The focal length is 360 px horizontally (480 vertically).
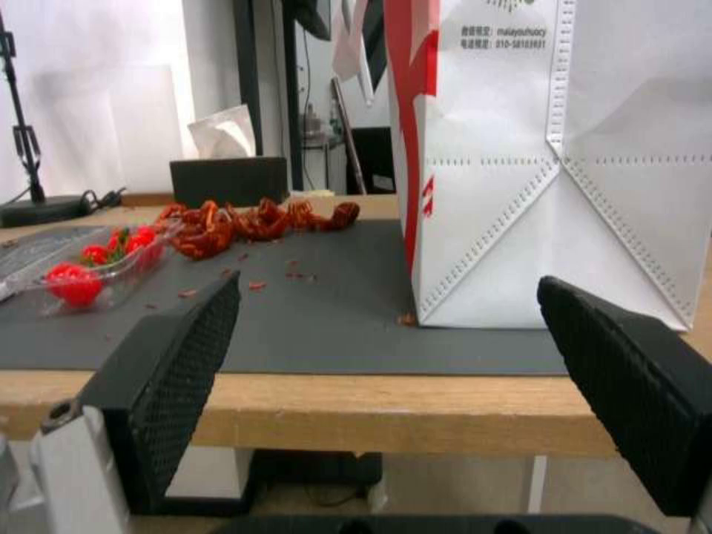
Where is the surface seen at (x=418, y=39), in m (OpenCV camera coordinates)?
(0.043, -0.122, 0.253)

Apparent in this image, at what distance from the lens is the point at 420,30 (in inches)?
9.82

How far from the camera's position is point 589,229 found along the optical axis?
0.24 metres

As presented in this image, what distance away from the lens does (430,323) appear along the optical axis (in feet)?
0.87

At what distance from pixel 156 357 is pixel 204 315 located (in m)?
0.02

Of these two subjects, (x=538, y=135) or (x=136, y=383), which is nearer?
(x=136, y=383)

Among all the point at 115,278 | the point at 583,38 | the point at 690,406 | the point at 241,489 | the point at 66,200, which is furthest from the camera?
the point at 241,489

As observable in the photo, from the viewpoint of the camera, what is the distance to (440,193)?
252 mm

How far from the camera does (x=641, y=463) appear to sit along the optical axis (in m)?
0.08

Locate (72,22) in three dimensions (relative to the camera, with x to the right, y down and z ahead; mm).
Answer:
(-646, -418, 798)

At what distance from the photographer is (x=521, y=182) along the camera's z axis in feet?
0.80

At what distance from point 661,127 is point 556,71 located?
6.8 centimetres

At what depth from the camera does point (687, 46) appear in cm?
21.0

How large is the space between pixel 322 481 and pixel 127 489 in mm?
1279

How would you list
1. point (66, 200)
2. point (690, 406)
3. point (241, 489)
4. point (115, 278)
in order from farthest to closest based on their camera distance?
point (241, 489) > point (66, 200) > point (115, 278) > point (690, 406)

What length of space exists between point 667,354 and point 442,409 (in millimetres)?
119

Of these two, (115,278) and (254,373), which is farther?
(115,278)

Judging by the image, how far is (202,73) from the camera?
2.879ft

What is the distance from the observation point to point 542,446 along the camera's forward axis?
0.18m

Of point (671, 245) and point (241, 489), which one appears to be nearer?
point (671, 245)

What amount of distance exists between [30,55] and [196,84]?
14.77 inches

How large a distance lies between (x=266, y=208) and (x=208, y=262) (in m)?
0.12

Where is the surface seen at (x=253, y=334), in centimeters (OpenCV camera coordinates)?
(-8.0, 3.7, 27.3)
